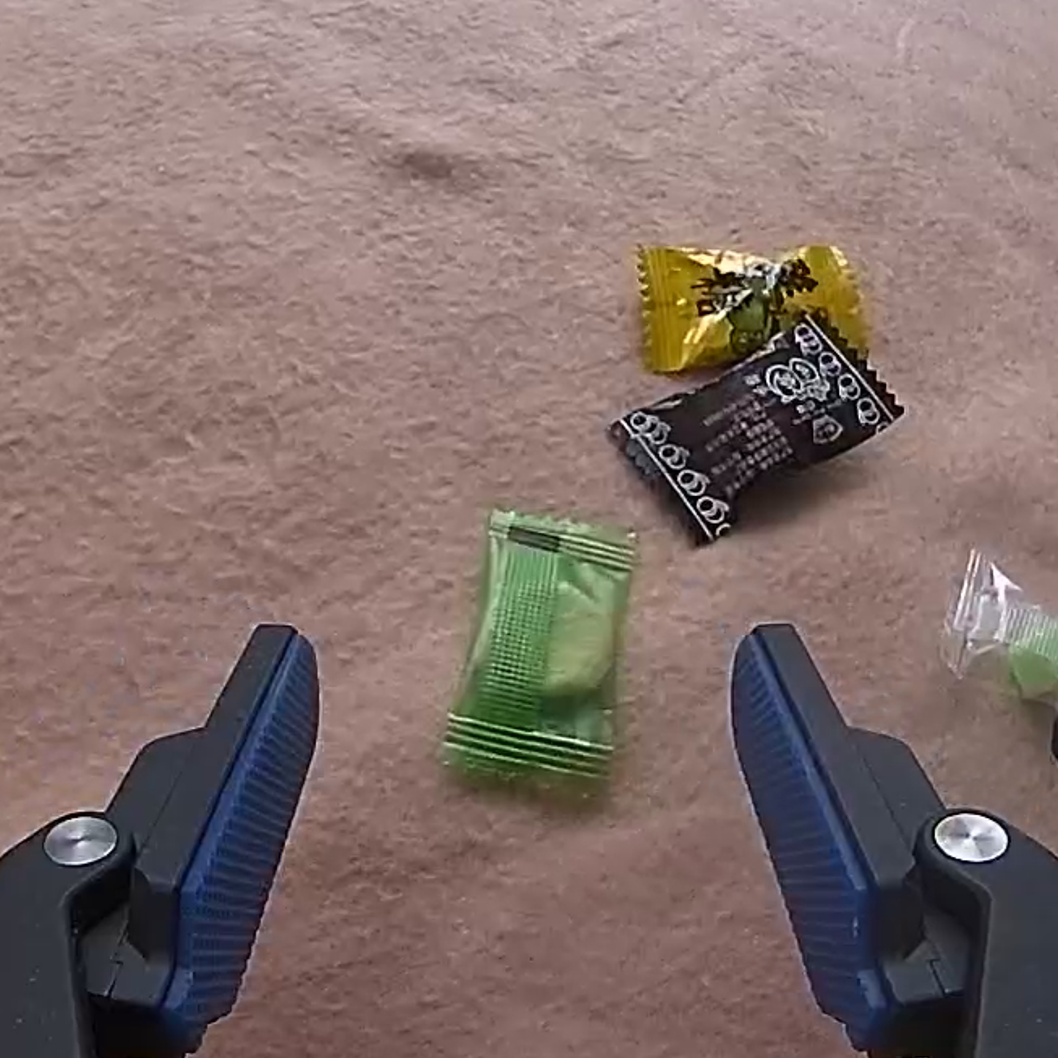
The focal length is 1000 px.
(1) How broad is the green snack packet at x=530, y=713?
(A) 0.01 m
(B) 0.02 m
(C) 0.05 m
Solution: B
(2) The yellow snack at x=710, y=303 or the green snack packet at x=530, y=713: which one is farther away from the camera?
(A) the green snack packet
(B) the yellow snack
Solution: B
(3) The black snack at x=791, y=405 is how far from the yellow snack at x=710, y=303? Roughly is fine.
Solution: 0.03 m
